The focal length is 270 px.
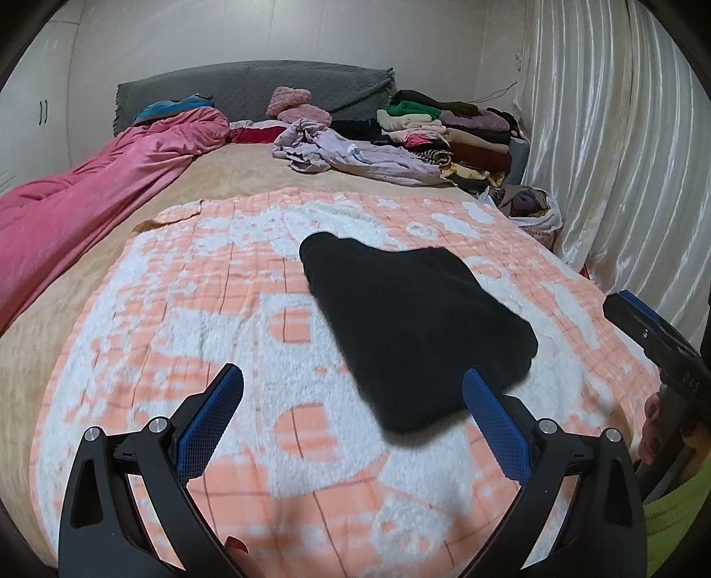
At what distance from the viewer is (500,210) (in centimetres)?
141.3

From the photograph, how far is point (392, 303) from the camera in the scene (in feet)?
0.772

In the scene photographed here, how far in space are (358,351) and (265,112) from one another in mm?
1929

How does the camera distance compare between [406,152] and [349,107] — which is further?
[349,107]

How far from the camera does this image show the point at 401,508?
148mm

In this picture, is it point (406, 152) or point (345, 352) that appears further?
point (406, 152)

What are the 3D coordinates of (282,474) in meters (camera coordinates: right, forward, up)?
(-0.051, 0.163, -0.133)

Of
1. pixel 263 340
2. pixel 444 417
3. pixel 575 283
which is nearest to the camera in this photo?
pixel 444 417

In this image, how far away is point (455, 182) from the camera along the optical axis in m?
1.572

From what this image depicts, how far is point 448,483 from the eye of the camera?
0.165 metres

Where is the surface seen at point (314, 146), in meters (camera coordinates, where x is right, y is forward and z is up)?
(-0.143, 0.898, 0.536)

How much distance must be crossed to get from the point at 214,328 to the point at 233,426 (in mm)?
118

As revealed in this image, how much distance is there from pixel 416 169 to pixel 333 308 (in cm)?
75.8

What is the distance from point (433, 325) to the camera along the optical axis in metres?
0.222

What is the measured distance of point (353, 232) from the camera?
484 mm

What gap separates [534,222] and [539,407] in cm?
146.2

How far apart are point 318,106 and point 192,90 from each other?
0.959 metres

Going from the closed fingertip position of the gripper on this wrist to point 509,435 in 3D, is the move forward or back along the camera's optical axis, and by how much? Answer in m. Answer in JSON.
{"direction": "back", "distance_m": 0.063}

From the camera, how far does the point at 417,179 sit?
0.848m

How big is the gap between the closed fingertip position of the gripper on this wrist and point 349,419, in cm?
10.6

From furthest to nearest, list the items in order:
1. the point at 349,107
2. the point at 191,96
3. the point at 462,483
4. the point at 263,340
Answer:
the point at 349,107 > the point at 191,96 > the point at 263,340 > the point at 462,483

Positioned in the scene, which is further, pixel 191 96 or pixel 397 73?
pixel 397 73

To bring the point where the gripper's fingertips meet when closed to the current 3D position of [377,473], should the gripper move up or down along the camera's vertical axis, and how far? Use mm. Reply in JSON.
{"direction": "down", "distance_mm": 100}

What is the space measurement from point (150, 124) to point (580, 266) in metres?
2.780

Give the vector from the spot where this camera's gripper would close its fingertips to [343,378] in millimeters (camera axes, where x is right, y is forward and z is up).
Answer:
(-9, 114, -44)

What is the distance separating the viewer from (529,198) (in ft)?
4.343

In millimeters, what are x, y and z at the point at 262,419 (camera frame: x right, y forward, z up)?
(-74, 198, -104)
